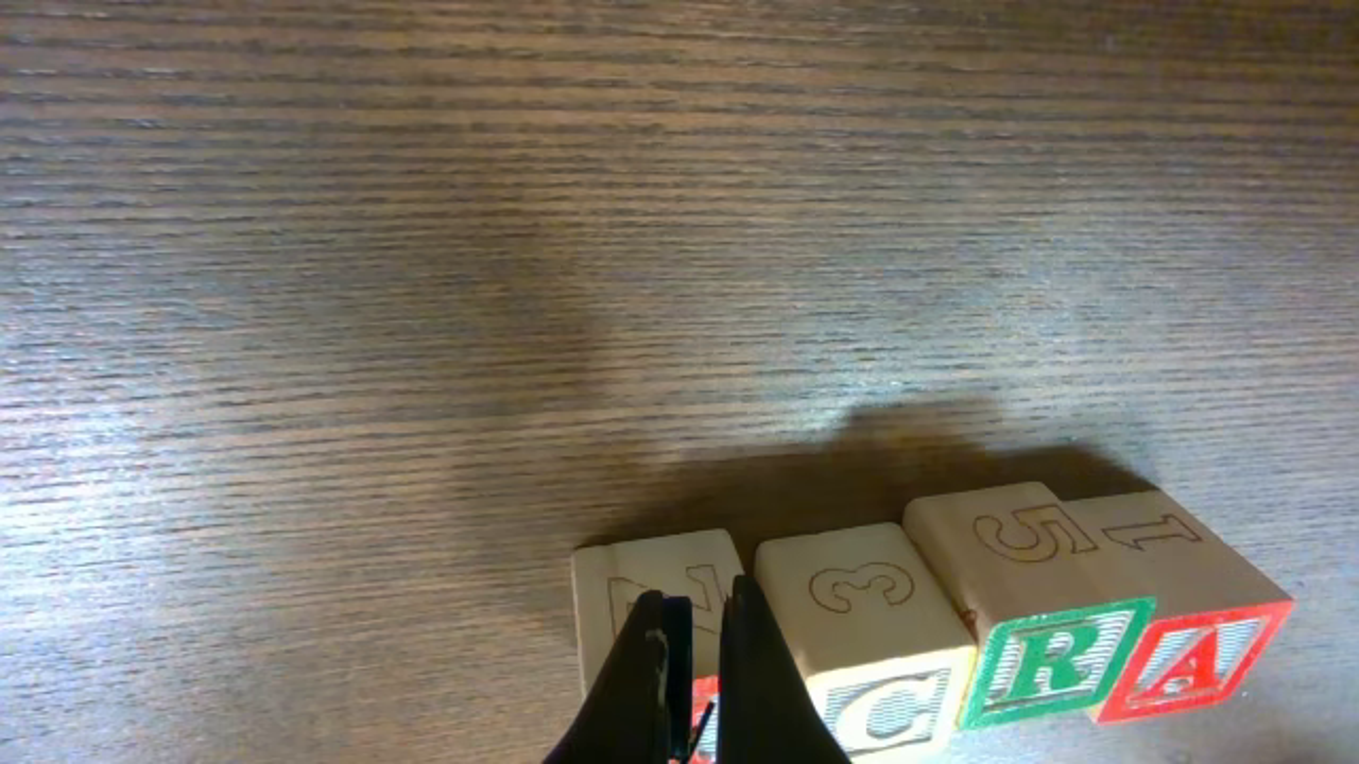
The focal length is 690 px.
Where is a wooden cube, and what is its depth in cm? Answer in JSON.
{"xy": [1224, 608], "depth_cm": 12.0}
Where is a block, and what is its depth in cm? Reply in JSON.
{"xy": [1022, 569], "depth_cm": 11.8}
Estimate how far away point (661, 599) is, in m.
0.090
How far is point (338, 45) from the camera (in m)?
0.079
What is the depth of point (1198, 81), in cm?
10.0
